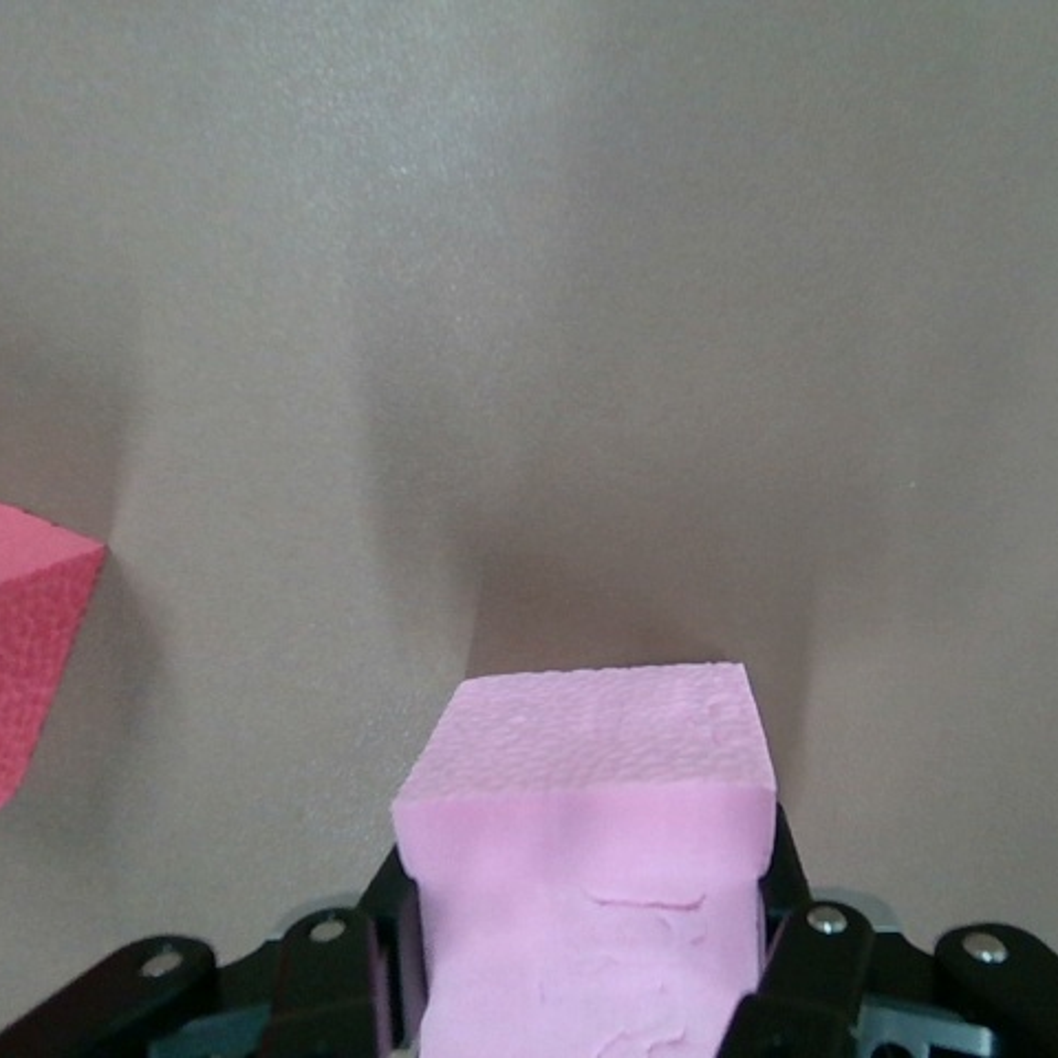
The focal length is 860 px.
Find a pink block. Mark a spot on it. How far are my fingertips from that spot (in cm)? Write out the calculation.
Where the fingertips would meet: pixel (599, 843), depth ≈ 16.4 cm
Pink block: pixel (585, 814), depth ≈ 11.6 cm
Forward = object depth − fingertip depth = 11.6 − 16.4 = -4.8 cm
Right of the fingertips ≈ 0.1 cm
Down from the fingertips ≈ -2.1 cm
Total distance = √(forward² + right² + down²) = √((-4.8)² + 0.1² + (-2.1)²) = 5.2 cm
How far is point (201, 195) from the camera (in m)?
0.159
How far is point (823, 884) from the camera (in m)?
0.192
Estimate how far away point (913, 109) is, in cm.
16.3
